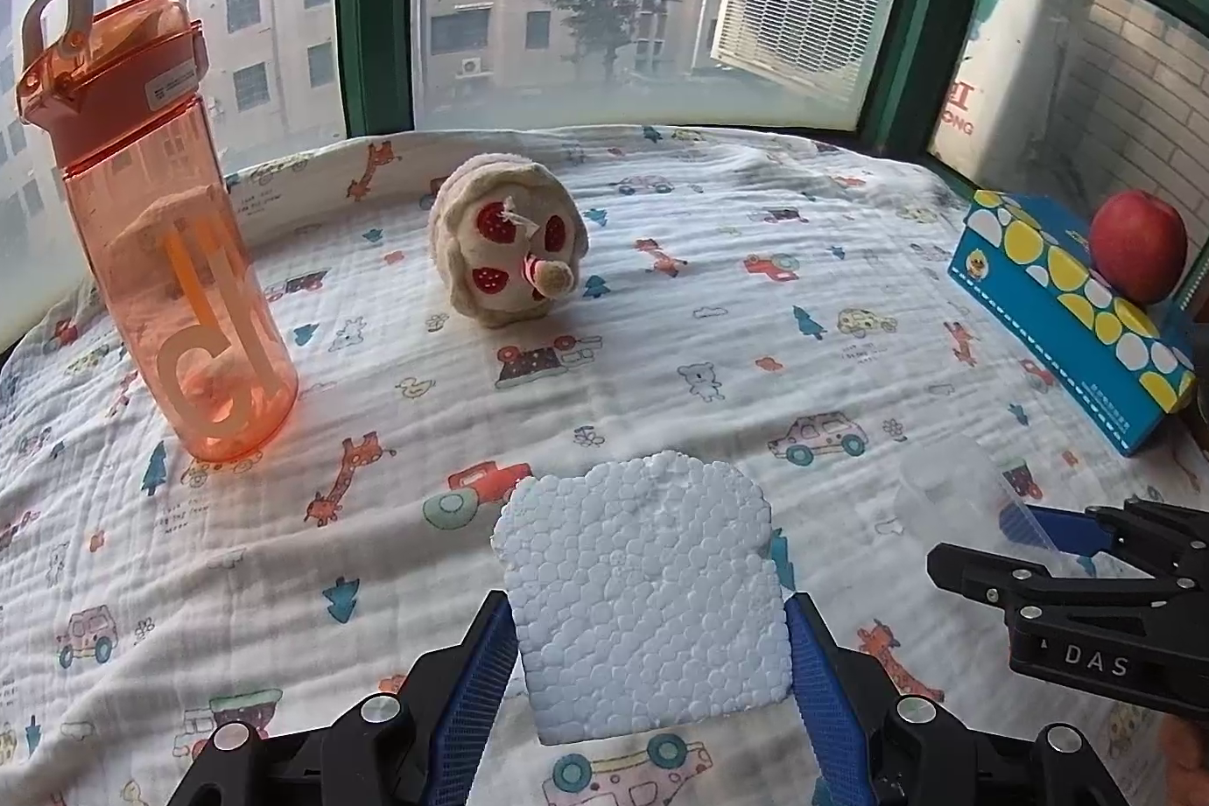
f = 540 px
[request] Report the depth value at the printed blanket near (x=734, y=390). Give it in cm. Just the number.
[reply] 26.4
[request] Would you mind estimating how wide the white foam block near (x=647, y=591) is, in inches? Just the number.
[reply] 2.3
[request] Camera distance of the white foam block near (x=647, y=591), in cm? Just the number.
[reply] 11.1
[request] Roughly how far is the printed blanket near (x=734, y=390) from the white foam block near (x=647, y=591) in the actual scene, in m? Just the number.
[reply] 0.170
